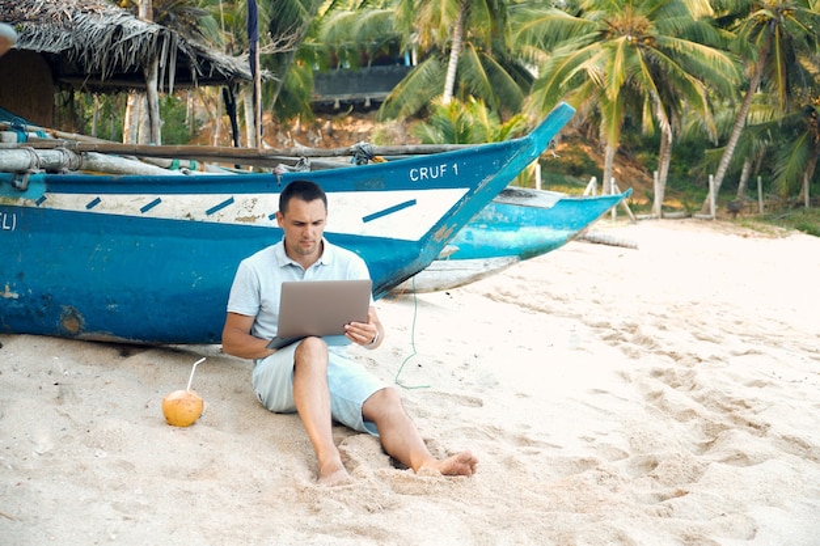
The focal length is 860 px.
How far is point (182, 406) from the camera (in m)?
3.287
